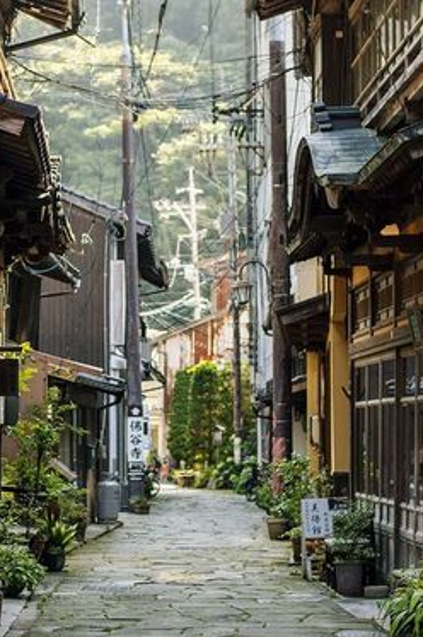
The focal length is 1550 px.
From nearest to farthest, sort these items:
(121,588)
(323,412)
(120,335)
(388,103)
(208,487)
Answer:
(388,103), (121,588), (323,412), (120,335), (208,487)

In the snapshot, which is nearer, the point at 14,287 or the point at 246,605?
the point at 246,605

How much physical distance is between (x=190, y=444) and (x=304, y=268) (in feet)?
122

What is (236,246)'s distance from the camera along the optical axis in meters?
62.0

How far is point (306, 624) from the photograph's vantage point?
17.6 meters

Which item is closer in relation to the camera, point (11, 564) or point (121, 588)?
point (11, 564)

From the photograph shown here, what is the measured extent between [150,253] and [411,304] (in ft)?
96.4

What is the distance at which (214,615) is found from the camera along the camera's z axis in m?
18.6

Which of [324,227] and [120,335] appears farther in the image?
[120,335]

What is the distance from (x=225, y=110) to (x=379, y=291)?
1955 cm

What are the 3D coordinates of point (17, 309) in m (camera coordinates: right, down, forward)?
(-3.80, -0.17, 30.33)

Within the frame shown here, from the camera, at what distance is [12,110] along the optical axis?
14018 millimetres

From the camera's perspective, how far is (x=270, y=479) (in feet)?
124

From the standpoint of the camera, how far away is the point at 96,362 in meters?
45.7

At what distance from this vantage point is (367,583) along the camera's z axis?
69.0 feet

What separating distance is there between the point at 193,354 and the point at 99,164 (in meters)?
14.9

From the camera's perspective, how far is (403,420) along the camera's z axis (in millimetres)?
19647

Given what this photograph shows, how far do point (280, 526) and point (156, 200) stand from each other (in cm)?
4741

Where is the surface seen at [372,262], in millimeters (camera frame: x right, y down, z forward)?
(2034, -713, 19703)

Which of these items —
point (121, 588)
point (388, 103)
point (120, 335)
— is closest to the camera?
point (388, 103)

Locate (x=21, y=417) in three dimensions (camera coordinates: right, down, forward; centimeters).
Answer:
(-346, 180, 2817)

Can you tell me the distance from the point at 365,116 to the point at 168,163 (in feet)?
190

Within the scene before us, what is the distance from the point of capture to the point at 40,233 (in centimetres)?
2241
